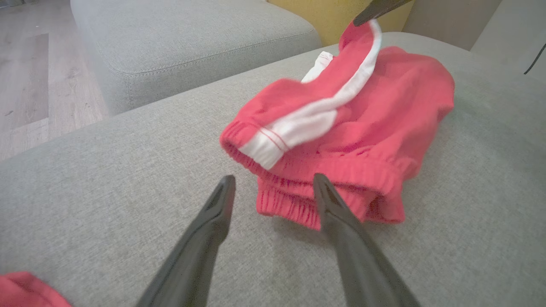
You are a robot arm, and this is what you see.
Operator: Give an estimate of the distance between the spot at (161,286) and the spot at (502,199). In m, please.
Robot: 0.246m
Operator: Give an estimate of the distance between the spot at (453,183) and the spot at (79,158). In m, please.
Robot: 0.326m
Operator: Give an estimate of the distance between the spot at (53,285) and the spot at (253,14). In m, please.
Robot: 0.624m
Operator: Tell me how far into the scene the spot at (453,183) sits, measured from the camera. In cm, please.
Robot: 16.9cm
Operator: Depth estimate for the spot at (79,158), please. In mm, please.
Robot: 182mm
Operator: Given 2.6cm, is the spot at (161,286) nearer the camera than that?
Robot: No
